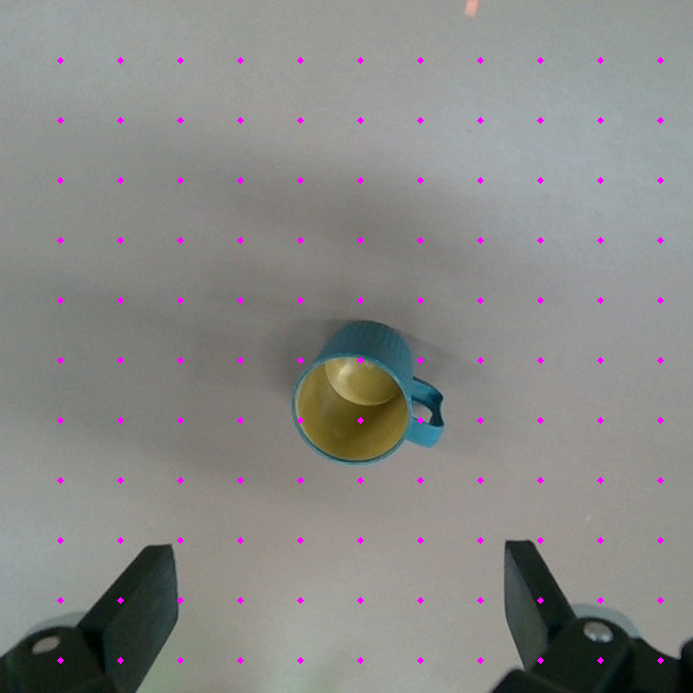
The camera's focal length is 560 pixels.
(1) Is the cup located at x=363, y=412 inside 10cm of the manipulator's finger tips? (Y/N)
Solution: N
